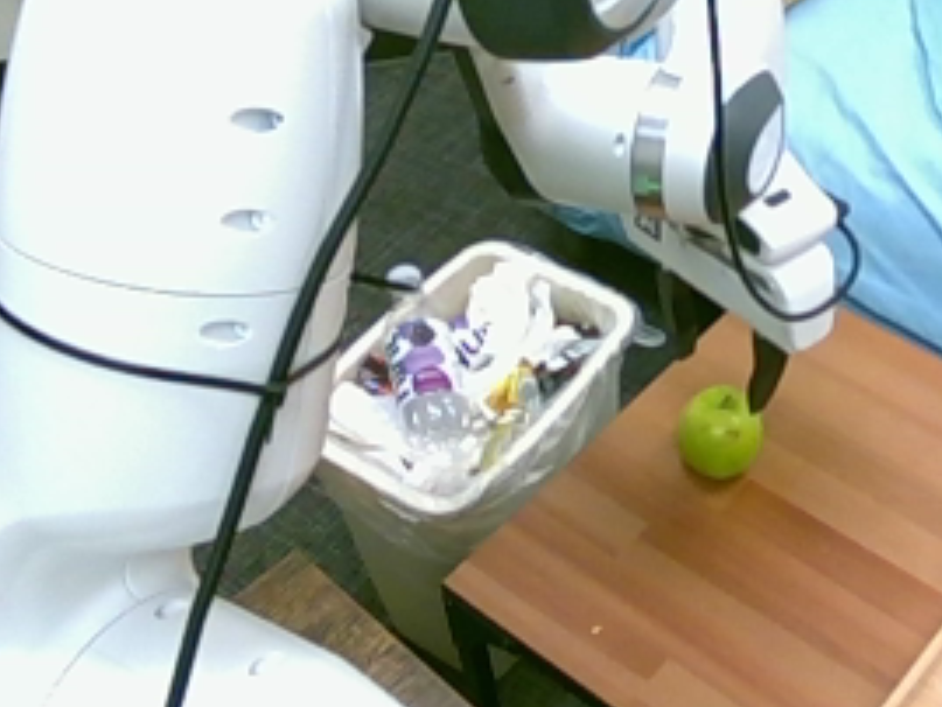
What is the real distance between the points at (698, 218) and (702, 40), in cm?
10.9
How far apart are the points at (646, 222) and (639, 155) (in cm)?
22.9
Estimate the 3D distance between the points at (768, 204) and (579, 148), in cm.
15.8
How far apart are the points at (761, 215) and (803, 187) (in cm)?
4.3
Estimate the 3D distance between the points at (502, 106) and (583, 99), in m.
0.06
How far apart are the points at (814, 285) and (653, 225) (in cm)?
15.9
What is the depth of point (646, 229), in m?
1.06
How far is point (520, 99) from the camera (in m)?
0.80
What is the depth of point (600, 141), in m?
0.83
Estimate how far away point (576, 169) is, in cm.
84.5
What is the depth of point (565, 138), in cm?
83.9
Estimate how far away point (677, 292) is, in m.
1.08
